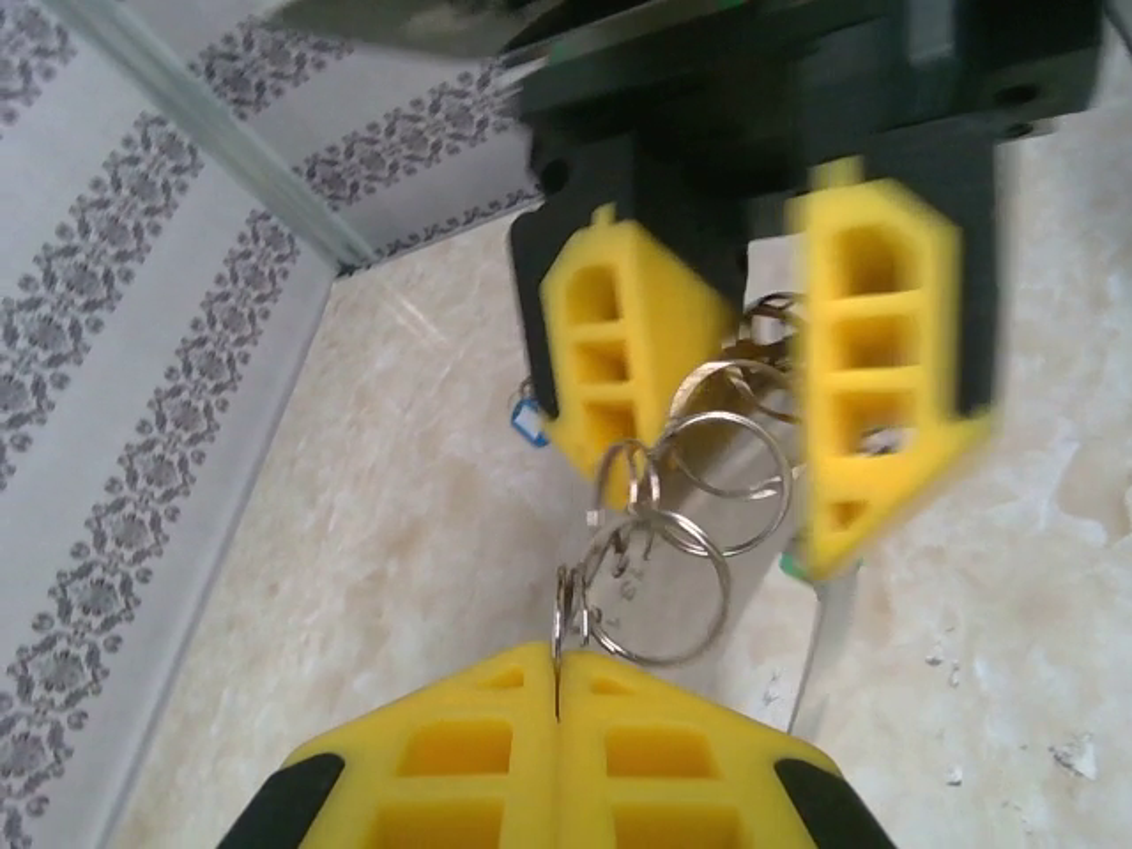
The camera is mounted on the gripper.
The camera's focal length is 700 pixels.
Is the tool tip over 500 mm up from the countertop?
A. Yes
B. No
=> B
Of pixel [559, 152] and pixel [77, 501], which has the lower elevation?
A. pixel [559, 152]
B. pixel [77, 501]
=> B
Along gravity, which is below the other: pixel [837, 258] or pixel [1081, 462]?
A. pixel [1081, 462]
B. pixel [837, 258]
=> A
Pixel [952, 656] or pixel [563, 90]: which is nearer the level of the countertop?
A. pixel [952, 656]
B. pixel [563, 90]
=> A
